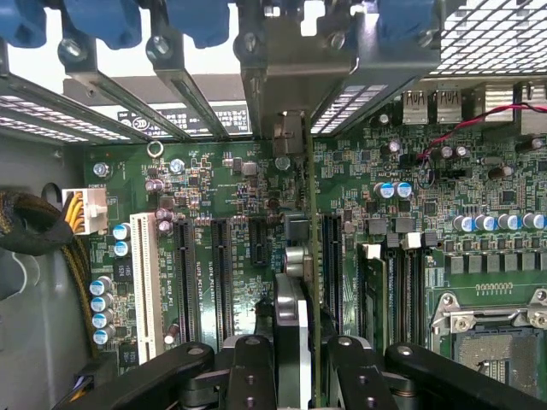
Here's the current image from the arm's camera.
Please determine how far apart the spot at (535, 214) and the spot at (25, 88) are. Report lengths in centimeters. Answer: Looks like 23.5 centimeters.
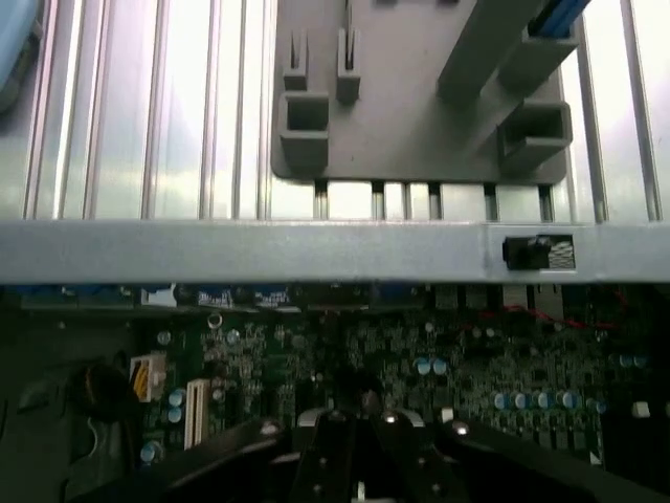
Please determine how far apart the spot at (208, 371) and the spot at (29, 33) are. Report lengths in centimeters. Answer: Looks like 27.1 centimeters.
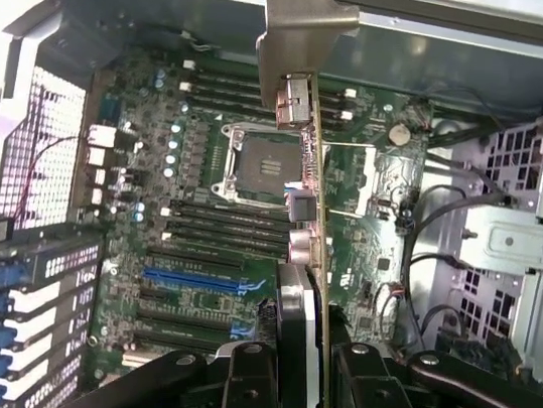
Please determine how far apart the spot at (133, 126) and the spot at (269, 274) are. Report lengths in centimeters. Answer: Looks like 18.7 centimeters.
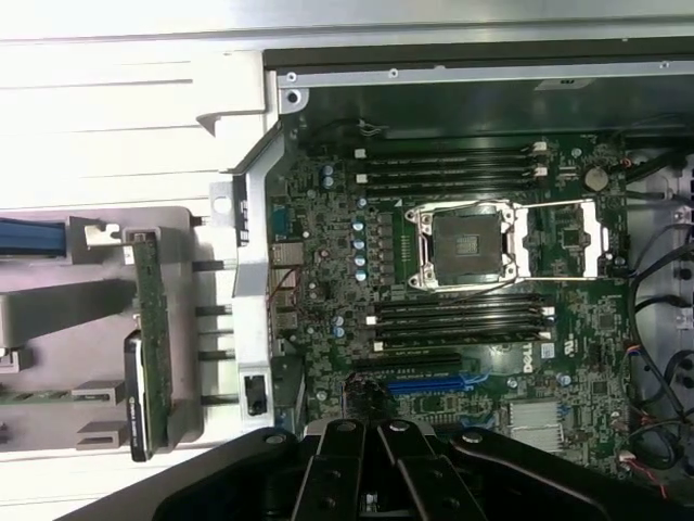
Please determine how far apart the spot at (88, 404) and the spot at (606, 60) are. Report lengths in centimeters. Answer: Looks like 42.7 centimeters.
